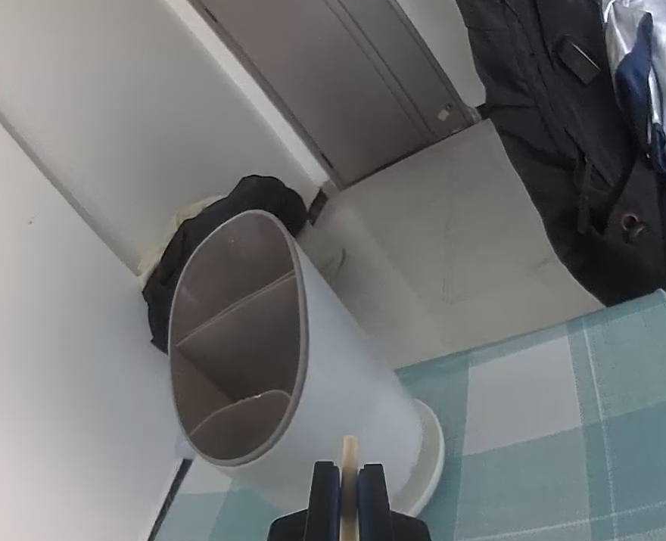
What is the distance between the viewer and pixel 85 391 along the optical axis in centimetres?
105.0

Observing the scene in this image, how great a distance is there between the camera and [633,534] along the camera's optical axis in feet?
0.492

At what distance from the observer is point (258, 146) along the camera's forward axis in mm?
2289

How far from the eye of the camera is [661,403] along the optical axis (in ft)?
0.633

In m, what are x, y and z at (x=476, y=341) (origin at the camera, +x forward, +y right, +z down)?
(0.979, 0.314, 0.150)

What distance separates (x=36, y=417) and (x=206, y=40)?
6.802 ft

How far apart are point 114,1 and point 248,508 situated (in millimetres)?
2294

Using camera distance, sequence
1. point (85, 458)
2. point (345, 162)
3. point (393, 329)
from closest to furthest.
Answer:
point (85, 458) < point (393, 329) < point (345, 162)

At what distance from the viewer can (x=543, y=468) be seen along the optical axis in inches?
8.35

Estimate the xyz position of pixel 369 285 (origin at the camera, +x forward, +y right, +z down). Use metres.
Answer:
(1.506, 0.118, 0.048)

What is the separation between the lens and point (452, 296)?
3.862 feet

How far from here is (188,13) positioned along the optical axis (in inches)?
85.56

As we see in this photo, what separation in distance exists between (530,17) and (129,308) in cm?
125.6

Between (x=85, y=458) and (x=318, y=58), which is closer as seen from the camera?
(x=85, y=458)

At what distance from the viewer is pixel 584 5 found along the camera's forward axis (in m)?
0.259

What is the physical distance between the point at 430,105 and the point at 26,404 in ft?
7.170

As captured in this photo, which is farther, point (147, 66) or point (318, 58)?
point (318, 58)

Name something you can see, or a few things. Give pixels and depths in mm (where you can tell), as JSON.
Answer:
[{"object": "single chopstick", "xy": [349, 463]}, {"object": "holder", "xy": [262, 353], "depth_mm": 254}]
